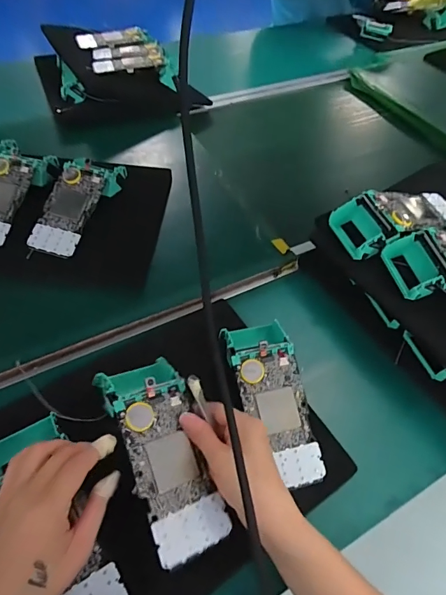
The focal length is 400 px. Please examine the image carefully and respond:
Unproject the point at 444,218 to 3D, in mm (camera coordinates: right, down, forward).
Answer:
(280, -99, 502)

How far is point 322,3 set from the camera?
128.2cm

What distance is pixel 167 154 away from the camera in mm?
720

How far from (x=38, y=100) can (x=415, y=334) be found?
0.789 m

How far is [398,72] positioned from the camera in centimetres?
101.1

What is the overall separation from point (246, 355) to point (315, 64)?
1.010 m

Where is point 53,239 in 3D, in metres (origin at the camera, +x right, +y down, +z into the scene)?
(-0.221, -0.076, 0.528)

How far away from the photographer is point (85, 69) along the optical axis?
740 millimetres

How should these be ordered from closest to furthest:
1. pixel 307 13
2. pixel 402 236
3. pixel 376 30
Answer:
pixel 402 236 < pixel 376 30 < pixel 307 13

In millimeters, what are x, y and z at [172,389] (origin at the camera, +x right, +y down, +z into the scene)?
(-47, 85, 374)

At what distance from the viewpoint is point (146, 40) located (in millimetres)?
850

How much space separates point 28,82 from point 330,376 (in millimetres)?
839

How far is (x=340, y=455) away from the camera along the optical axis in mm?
407

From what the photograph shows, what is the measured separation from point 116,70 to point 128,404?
25.97 inches

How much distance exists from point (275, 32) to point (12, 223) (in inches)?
43.03

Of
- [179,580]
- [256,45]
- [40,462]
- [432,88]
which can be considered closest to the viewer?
[40,462]

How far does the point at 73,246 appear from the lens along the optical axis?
1.741 ft

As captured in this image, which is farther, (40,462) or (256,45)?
(256,45)

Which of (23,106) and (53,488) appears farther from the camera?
(23,106)

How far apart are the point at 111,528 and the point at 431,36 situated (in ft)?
4.911

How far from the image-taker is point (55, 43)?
820 millimetres

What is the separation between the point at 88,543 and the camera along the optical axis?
30.2 centimetres

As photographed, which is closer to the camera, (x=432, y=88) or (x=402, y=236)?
(x=402, y=236)
